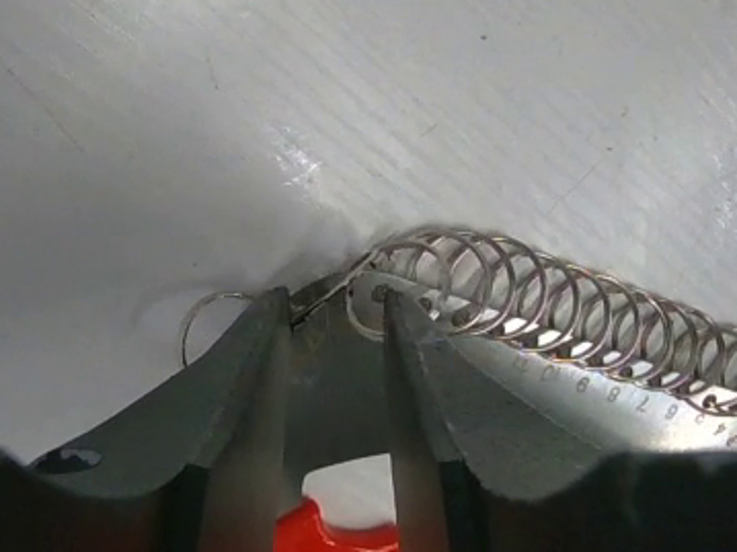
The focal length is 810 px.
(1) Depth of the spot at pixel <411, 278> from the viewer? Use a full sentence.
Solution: The distance from the camera to the spot at pixel <411, 278> is 0.174 m.
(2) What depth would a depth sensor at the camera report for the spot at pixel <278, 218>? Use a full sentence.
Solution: The spot at pixel <278, 218> is at a depth of 0.159 m.
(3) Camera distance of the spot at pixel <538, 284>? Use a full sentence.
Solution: From the viewpoint of this photo, the spot at pixel <538, 284> is 0.187 m away.
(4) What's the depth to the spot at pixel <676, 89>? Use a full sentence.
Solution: The distance from the camera to the spot at pixel <676, 89> comes out to 0.182 m.
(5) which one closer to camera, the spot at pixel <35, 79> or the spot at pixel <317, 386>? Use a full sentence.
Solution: Out of the spot at pixel <35, 79> and the spot at pixel <317, 386>, closest to the camera is the spot at pixel <35, 79>.
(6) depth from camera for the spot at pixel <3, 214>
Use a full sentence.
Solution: The spot at pixel <3, 214> appears at a camera distance of 0.140 m.
